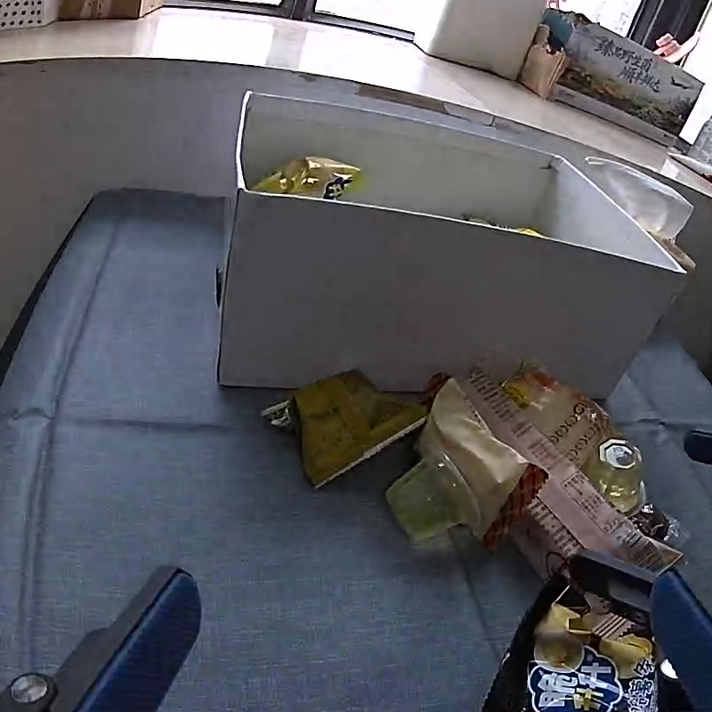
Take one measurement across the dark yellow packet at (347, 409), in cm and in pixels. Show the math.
Real size ≈ 4.7 cm
Edge pixels: (328, 377), (374, 454)
Size in pixels = √((374 - 328)² + (454 - 377)²) = 90 px
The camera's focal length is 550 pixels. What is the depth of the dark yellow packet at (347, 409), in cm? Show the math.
Distance from the camera = focal length · real size / size in pixels = 550 · 4.7 / 90 = 28.7 cm
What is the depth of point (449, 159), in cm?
43.9
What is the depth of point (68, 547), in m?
0.200
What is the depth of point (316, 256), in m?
0.257
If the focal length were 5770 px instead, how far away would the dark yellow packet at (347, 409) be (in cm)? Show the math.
Distance from the camera = focal length · real size / size in pixels = 5770 · 4.7 / 90 = 301.3 cm
